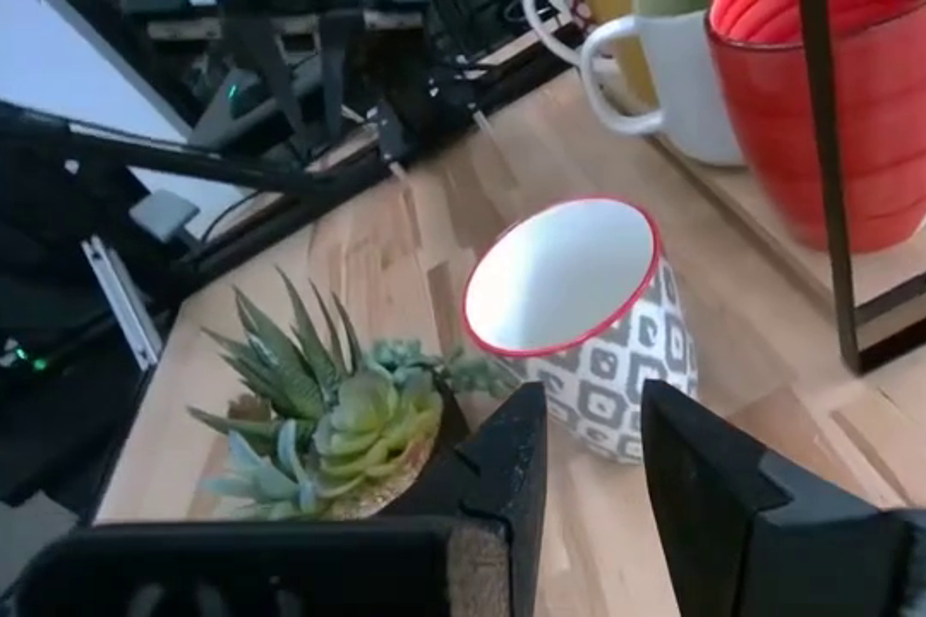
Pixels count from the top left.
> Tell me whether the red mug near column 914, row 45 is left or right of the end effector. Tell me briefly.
From what I can see, right.
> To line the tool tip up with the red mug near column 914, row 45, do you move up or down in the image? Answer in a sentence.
Head up to aim at the red mug near column 914, row 45.
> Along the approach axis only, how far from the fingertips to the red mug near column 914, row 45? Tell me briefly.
7.9 cm.
